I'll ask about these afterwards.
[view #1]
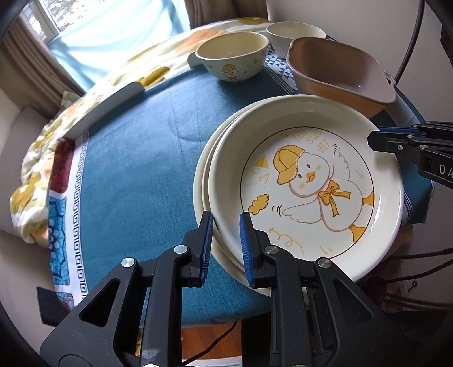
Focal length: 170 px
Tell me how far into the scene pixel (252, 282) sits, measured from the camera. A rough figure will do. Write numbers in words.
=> Six centimetres.
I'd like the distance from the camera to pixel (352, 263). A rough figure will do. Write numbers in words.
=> Ten centimetres.
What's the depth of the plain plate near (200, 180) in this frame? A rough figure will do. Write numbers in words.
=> Fifteen centimetres.
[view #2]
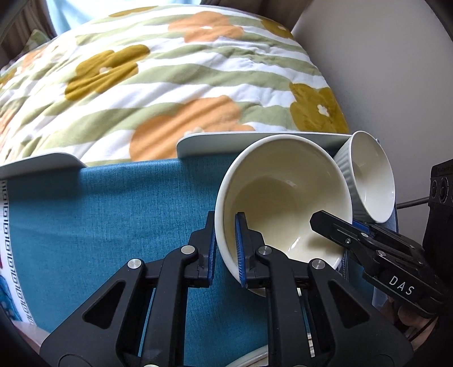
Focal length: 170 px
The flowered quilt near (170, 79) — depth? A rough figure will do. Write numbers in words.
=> Thirty-eight centimetres.
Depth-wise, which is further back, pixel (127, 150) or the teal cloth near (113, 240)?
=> Pixel (127, 150).
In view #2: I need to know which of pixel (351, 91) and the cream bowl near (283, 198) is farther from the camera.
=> Pixel (351, 91).
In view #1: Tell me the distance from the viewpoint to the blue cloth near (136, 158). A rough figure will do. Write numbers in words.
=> Twenty-three centimetres.
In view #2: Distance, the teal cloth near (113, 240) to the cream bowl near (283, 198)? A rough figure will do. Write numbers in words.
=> Sixteen centimetres.
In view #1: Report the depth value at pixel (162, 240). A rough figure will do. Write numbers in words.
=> Seventeen centimetres.
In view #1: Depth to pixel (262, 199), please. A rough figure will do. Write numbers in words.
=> Fourteen centimetres.
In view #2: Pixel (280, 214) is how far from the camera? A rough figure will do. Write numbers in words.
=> Fifteen centimetres.
